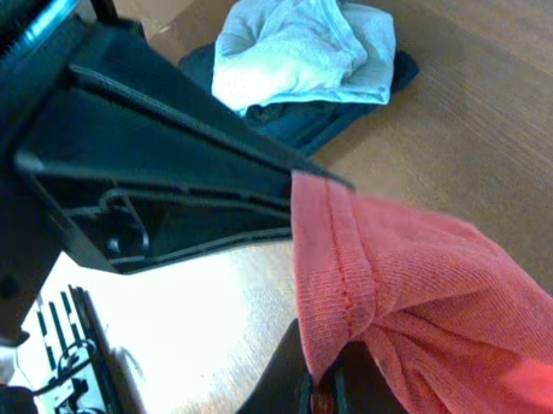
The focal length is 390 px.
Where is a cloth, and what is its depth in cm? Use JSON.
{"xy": [306, 42], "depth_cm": 41.4}
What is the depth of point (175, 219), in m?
0.124
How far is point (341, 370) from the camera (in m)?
0.067
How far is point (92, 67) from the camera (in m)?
0.092
